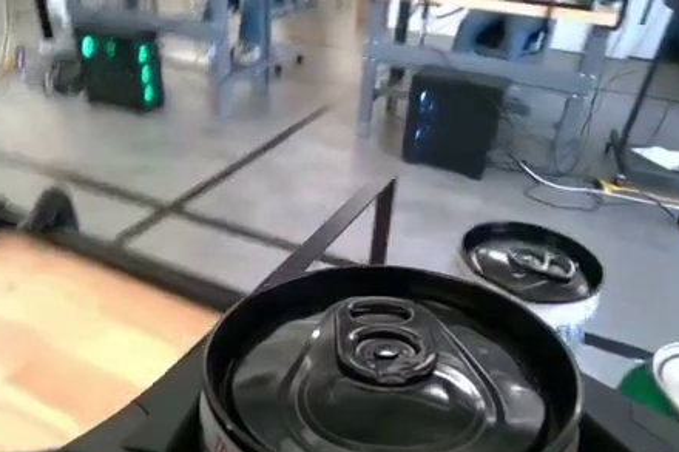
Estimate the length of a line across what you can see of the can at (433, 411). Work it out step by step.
Actual size ≈ 5.6 cm
Endpoints: (199, 411), (579, 411)
Size in the image = 579 - 199 = 380 px
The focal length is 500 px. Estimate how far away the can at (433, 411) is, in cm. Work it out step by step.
Depth = focal length * actual size / size in the image = 500 * 5.6 / 380 = 7.4 cm
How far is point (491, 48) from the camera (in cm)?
287.2
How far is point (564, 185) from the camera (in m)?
2.641
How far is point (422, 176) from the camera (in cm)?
264.0
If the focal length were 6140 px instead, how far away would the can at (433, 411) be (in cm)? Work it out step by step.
Depth = focal length * actual size / size in the image = 6140 * 5.6 / 380 = 90.5 cm
